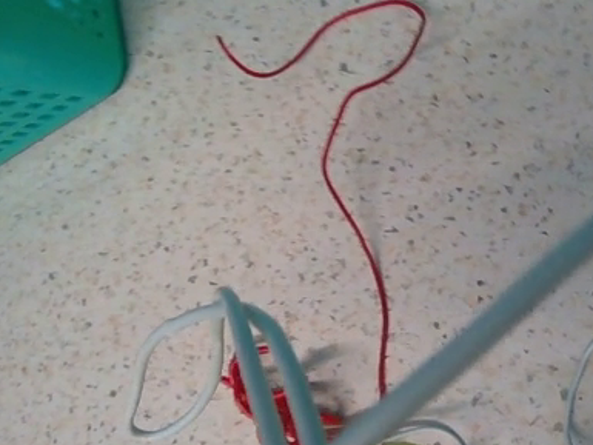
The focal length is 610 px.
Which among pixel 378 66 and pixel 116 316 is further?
pixel 116 316

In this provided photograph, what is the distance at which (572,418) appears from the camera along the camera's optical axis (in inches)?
6.80

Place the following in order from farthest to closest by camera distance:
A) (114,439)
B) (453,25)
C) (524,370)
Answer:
(114,439) → (453,25) → (524,370)

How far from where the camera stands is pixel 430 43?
217 millimetres

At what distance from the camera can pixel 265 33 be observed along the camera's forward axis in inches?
10.30

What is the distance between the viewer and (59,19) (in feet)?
0.876

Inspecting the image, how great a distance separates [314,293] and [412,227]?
0.153ft

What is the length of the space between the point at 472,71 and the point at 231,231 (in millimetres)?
117

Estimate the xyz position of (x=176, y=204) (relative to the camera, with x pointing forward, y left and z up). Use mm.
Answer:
(279, 53, 8)

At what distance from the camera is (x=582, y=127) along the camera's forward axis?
0.182 m

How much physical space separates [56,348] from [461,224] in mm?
219

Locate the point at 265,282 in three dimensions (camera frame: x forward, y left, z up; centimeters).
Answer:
(24.6, 1.2, -2.4)

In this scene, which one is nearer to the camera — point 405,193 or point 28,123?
point 405,193

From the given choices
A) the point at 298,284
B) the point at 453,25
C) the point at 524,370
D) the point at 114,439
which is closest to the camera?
the point at 524,370

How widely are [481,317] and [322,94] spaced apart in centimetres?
10.8

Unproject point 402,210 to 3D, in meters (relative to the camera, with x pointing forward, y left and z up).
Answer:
(0.215, -0.038, 0.004)

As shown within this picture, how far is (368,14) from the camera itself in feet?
0.765

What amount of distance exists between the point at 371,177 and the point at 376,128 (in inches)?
0.73

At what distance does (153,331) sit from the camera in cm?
27.5

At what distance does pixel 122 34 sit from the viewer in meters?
0.314

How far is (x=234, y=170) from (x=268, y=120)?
0.026m

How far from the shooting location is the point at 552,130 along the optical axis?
0.187 m
